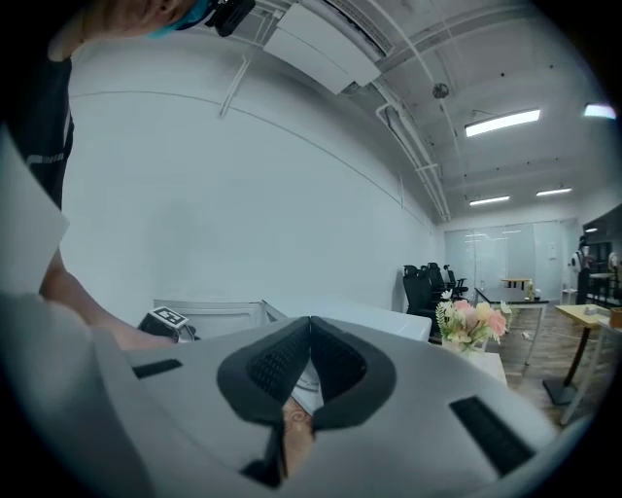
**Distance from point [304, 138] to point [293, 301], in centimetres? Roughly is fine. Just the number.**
121

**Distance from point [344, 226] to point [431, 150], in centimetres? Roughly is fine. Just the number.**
356

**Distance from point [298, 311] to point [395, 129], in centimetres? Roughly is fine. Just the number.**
216

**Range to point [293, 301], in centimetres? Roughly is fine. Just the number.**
49

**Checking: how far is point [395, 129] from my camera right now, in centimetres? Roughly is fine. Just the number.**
137

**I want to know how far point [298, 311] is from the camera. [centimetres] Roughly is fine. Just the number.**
38

